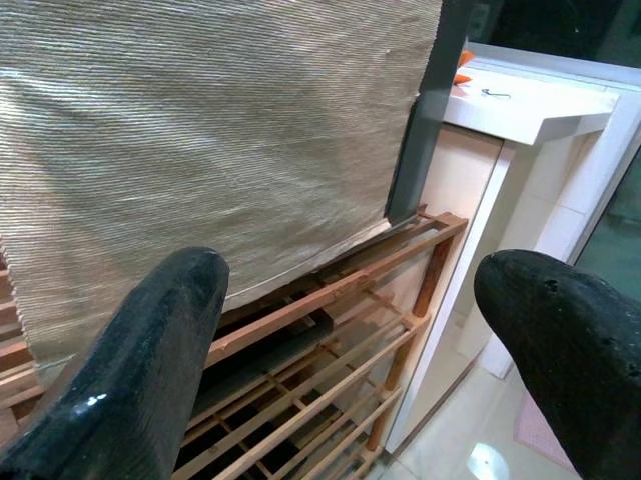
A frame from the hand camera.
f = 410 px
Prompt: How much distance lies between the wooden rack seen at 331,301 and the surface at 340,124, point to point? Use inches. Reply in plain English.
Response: Roughly 6.8 inches in a straight line.

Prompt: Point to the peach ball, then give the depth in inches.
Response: This photo doesn't show any peach ball.

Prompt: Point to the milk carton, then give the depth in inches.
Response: I can't tell, because I don't see any milk carton.

